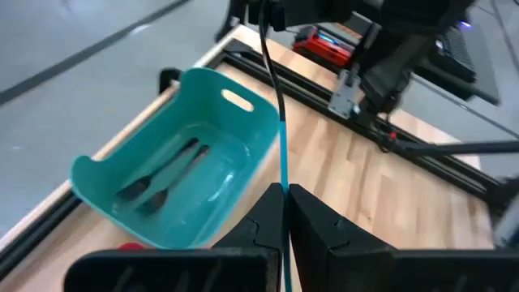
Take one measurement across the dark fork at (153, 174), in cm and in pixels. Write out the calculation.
Physical size ≈ 15.3 cm
Edges: (123, 197), (198, 143)
Size in pixels = √((198 − 123)² + (197 − 143)²) = 92 px
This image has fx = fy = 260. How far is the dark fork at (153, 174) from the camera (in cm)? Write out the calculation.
Depth = focal length × physical size / size in pixels = 260 × 15.3 / 92 = 43.2 cm
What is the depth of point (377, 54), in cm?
72.6
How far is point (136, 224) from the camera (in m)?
0.380
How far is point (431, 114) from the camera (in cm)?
229.7
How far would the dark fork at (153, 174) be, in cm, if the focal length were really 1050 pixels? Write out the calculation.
Depth = focal length × physical size / size in pixels = 1050 × 15.3 / 92 = 174.6 cm
